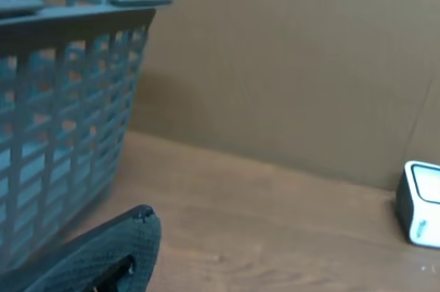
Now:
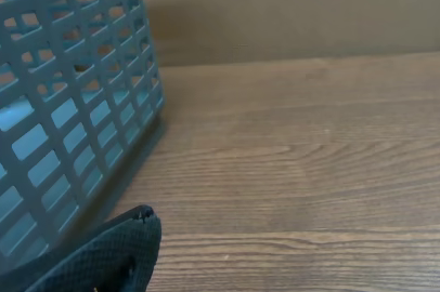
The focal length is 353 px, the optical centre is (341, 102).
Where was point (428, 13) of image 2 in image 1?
[376, 154]
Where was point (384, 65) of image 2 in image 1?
[326, 189]
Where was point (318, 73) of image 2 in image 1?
[265, 180]
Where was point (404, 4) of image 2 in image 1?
[358, 141]
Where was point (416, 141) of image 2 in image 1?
[335, 280]
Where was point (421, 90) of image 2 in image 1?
[351, 226]
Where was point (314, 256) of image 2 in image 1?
out of view
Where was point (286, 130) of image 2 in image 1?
[221, 236]
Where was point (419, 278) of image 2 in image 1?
out of view
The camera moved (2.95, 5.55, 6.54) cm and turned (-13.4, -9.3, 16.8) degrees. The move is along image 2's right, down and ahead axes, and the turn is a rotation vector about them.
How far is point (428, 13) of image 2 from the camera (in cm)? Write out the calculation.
In image 1: (376, 154)
Lens distortion: small
With the camera's turn undone = (376, 154) rotated by (13.4, 9.3, -16.8) degrees = (436, 51)
Parallax in y = 51 - 13 = 38 px
Pixels from centre = 51 - 102 = -51 px
Depth = (focal length * move down - pixels from centre * move ahead) / parallax = (353 * 5.55 - (-51) * 6.54) / 38 = (1959.15 - (-333.54)) / 38 = 2292.69 / 38 = 60.3 cm
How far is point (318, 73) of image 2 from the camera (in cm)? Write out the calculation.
In image 1: (265, 180)
Lens distortion: small
With the camera's turn undone = (265, 180) rotated by (13.4, 9.3, -16.8) degrees = (337, 106)
Parallax in y = 106 - 73 = 33 px
Pixels from centre = 106 - 102 = 4 px
Depth = (focal length * move down - pixels from centre * move ahead) / parallax = (353 * 5.55 - 4 * 6.54) / 33 = (1959.15 - 26.16) / 33 = 1932.99 / 33 = 58.6 cm
